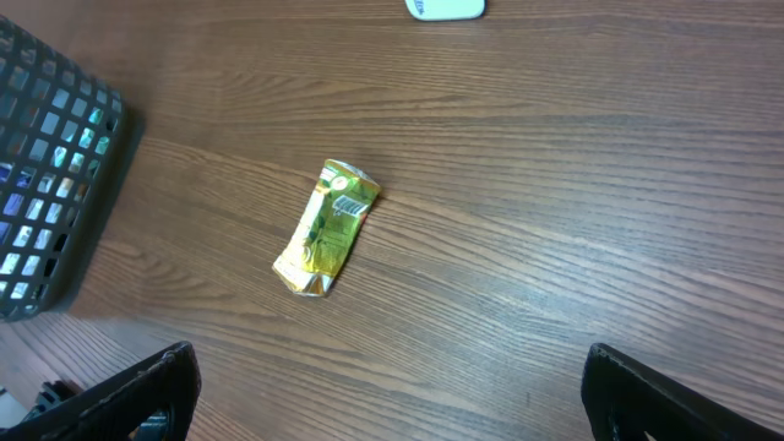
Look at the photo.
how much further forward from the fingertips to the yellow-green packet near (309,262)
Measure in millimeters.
260
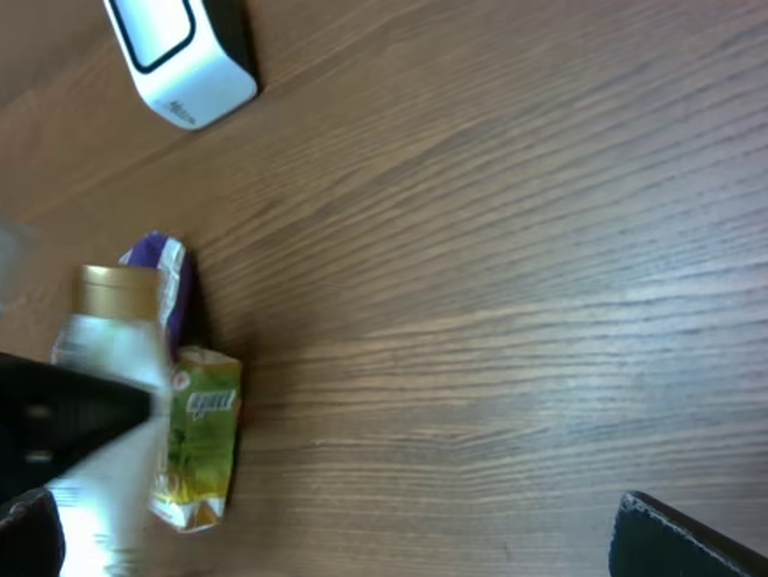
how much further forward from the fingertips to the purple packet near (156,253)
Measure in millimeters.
372
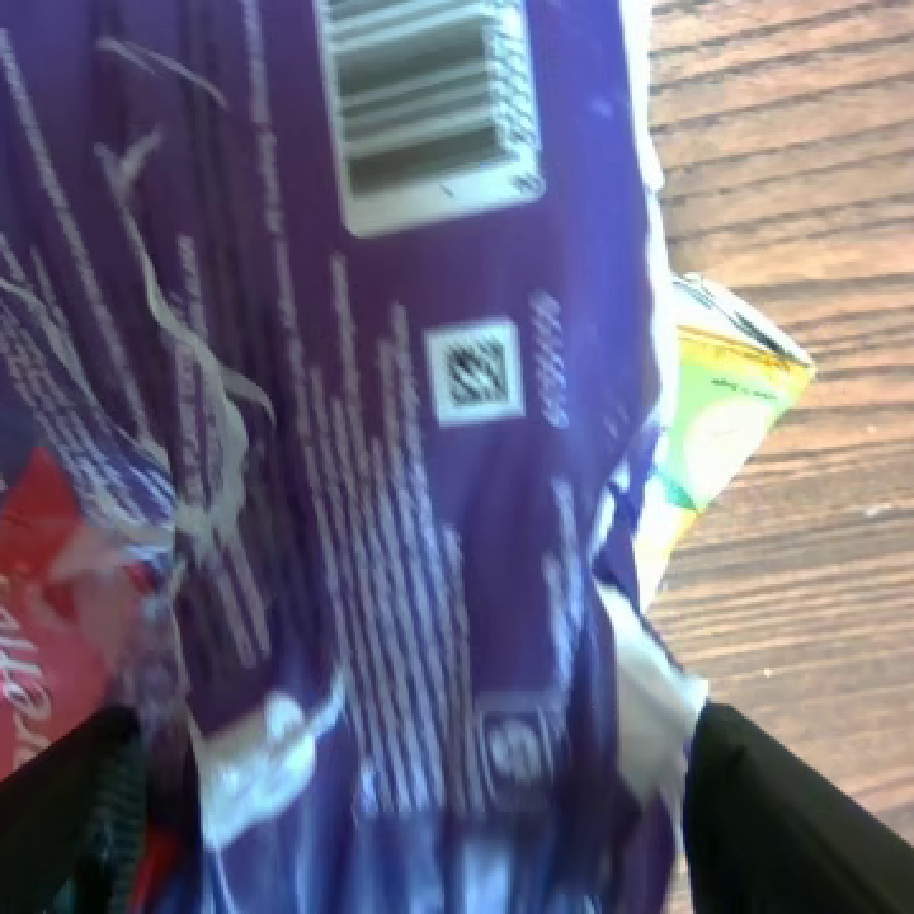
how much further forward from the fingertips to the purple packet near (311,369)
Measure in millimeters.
18
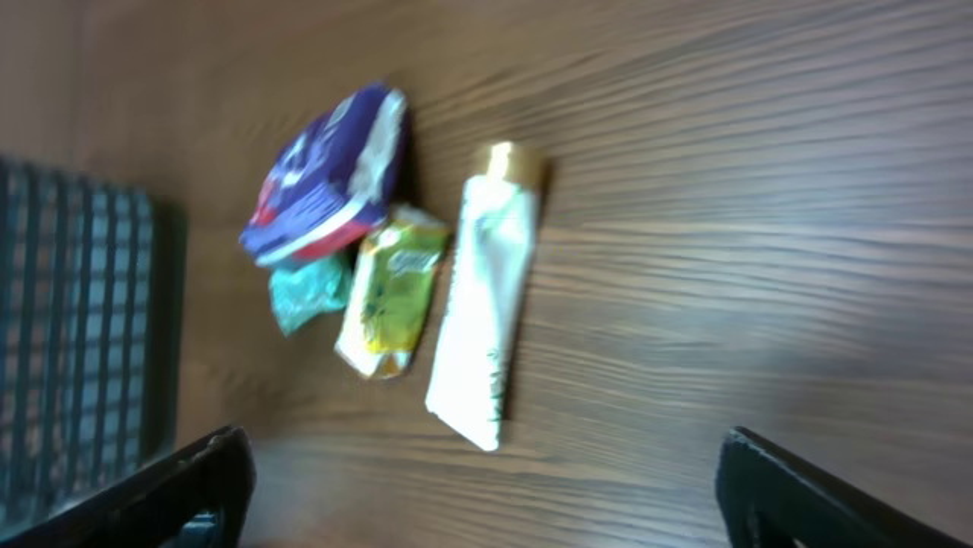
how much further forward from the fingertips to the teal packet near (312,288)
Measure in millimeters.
325
